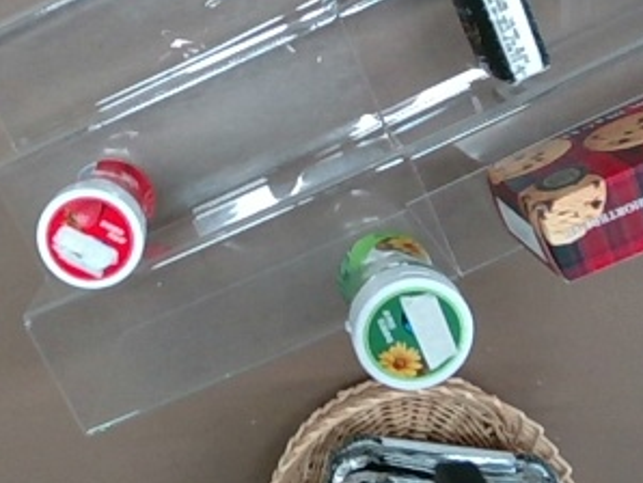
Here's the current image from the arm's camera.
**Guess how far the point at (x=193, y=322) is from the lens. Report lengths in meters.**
About 0.483 m.

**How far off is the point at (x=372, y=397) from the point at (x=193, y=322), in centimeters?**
About 17.1 cm.

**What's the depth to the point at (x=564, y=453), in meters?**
About 0.653 m.

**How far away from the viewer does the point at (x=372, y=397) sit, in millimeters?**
About 602 mm.

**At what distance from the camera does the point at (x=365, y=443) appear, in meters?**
About 0.592 m.

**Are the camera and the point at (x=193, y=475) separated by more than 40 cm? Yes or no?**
Yes.

